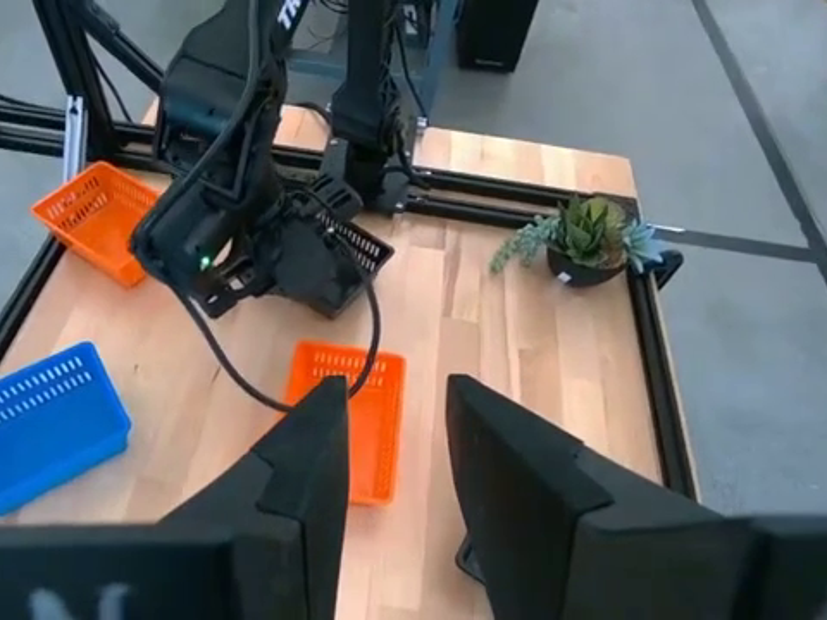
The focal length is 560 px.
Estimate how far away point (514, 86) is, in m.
2.601
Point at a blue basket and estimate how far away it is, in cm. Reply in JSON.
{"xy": [31, 429], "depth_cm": 56.0}
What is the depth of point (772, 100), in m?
2.692
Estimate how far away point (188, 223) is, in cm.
40.5
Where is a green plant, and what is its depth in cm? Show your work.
Location: (591, 233)
Edges: (576, 199), (577, 262)
Span in the image = √((577 - 576)² + (262 - 199)²) = 63 px
True span ≈ 7.6 cm
Distance from the camera = focal length · true span / span in the image = 560 · 7.6 / 63 = 67.6 cm
